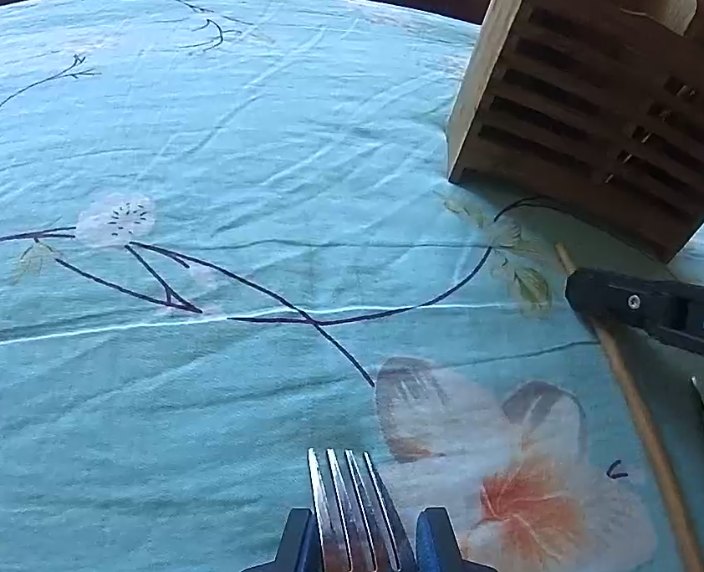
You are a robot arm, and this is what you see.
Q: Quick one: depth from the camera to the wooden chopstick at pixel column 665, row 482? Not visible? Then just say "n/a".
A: about 17.6 cm
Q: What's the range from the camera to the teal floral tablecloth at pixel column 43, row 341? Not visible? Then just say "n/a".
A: about 15.6 cm
